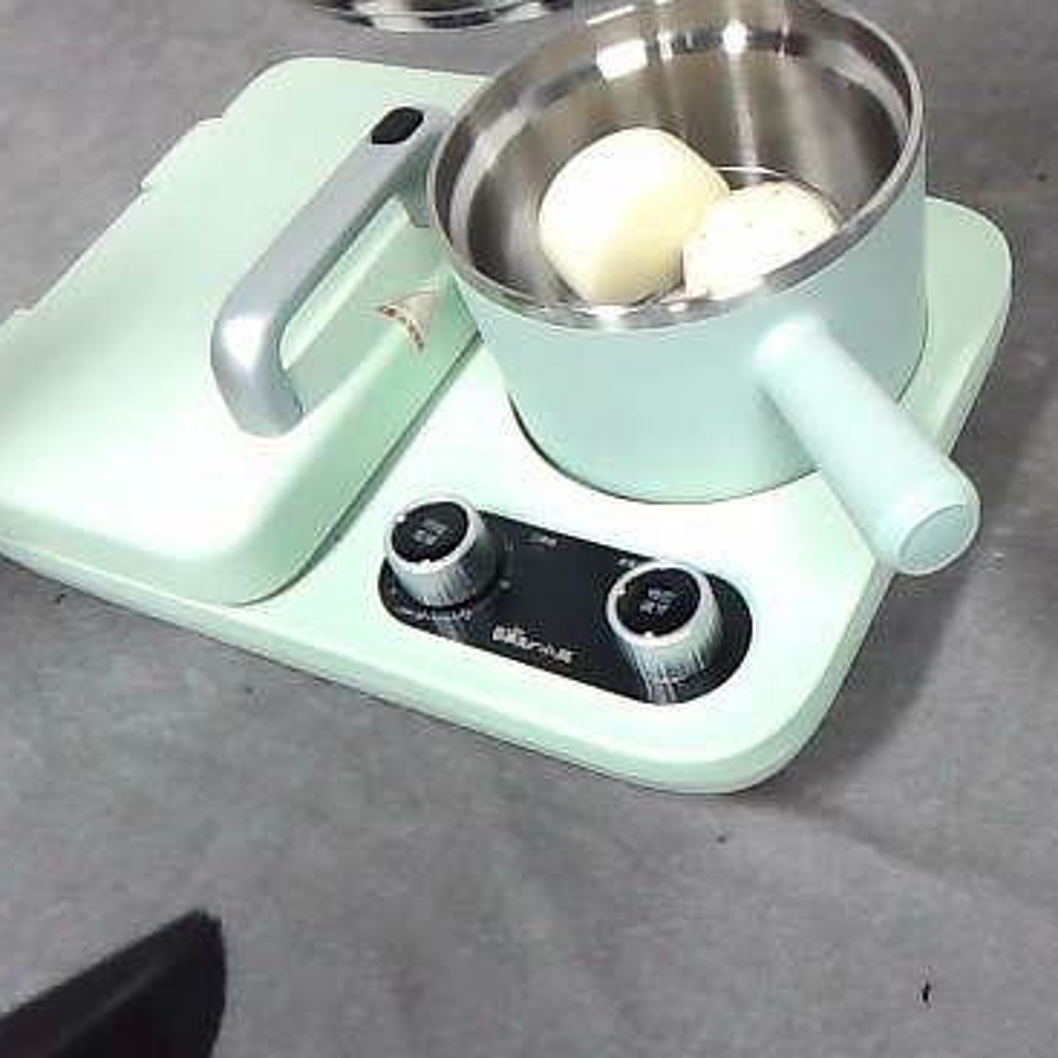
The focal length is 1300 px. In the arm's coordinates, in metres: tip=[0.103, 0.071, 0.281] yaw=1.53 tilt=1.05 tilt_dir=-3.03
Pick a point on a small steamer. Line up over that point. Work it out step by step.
Small steamer: pixel (690, 384)
Spot straight below the gripper: below the image
Gap right in the image ≈ -0.035 m
Gap up in the image ≈ 0.246 m
Image right, in the arm's axes = (cos(yaw), sin(yaw)) = (cos(1.53), sin(1.53)) = (0.041, 0.999)
Image up, in the arm's axes = (-sin(yaw), cos(yaw)) = (-0.999, 0.041)
Move = gap right · image right + gap up · image up = -0.035 · (0.041, 0.999) + 0.246 · (-0.999, 0.041) = (-0.247, -0.025) m
Target = tip + move = (0.103, 0.071) + (-0.247, -0.025) = (-0.144, 0.046) m
Distance to move = √((-0.247)² + (-0.025)²) = 0.248 m
Lined up already (within 0.02 m)? 0.248 ≥ 0.02, so no
